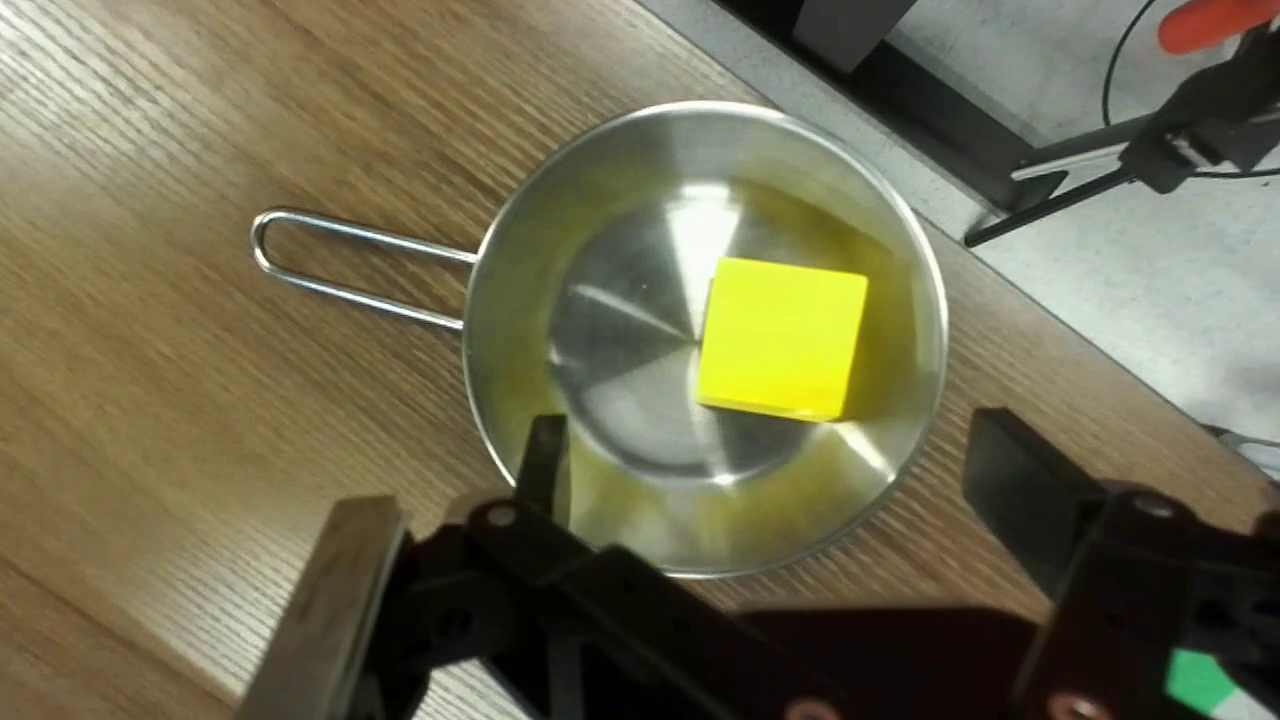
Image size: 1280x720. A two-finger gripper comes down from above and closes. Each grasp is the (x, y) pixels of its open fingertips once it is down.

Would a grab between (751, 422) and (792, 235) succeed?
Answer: Yes

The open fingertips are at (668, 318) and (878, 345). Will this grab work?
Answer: Yes

